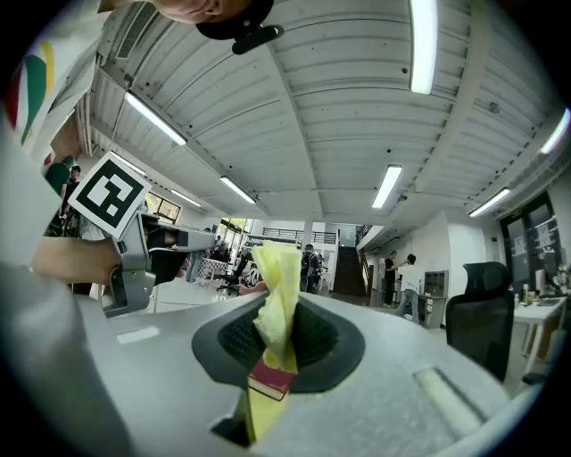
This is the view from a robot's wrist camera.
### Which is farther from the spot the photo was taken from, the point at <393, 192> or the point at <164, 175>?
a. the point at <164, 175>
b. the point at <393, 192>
a

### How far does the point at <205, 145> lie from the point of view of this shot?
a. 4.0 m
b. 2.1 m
b

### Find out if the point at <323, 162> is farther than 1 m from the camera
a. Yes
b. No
a

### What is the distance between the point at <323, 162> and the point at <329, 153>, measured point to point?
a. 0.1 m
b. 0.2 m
b

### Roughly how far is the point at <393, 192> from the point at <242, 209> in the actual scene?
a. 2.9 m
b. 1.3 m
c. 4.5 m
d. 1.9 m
c

